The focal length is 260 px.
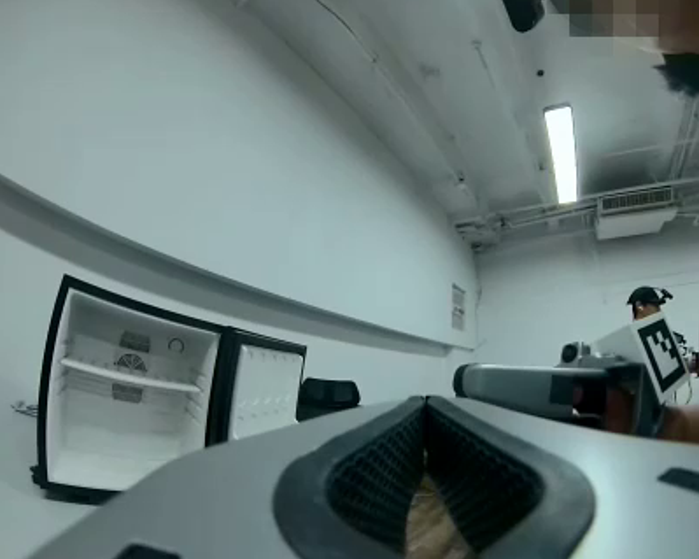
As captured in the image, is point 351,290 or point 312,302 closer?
point 312,302

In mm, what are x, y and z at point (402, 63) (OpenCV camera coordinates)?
(325, -1715, 1717)

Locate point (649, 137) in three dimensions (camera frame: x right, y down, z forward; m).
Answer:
(2.940, -1.485, 1.375)

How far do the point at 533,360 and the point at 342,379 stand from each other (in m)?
2.589

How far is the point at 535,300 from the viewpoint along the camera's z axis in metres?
2.997

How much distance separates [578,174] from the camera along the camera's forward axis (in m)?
2.200

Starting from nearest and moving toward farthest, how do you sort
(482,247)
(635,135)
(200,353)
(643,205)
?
1. (200,353)
2. (635,135)
3. (643,205)
4. (482,247)

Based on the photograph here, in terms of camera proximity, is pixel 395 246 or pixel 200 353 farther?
pixel 395 246

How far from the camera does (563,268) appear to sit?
2822mm

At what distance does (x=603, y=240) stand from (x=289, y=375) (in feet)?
13.111

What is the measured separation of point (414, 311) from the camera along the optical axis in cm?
240.1

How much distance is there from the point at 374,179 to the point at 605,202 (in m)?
2.662

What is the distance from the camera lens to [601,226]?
220.0cm

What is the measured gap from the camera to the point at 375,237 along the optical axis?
2105mm

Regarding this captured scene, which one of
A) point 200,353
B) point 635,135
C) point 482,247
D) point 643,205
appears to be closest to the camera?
point 200,353

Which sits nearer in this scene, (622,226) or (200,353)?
(200,353)

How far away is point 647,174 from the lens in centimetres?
175.5

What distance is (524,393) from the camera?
15.4 centimetres

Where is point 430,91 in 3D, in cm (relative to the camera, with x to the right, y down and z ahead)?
(61.1, -161.7, 189.0)

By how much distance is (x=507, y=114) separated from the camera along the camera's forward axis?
182.7cm

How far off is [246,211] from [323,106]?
1.057 meters

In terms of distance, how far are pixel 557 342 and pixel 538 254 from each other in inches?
50.84

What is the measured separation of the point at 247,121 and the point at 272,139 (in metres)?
0.175
